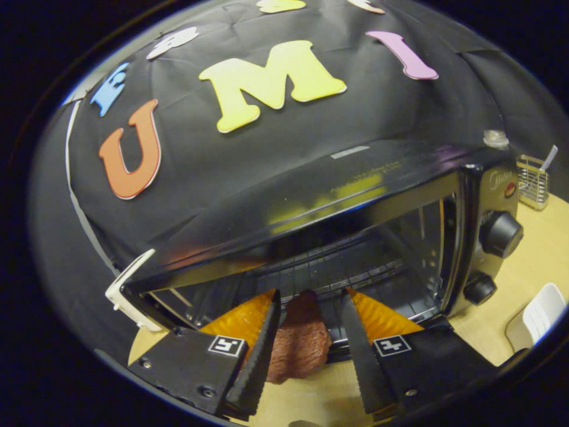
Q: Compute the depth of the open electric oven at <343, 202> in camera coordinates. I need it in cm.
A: Approximately 9 cm.
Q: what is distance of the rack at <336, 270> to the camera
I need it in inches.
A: About 10 in from the camera.
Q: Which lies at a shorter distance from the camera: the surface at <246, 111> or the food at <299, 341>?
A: Closer: the food at <299, 341>
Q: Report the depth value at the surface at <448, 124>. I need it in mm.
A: Roughly 349 mm.
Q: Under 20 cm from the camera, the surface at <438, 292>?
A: Yes
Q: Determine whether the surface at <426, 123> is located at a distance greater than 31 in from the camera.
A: No
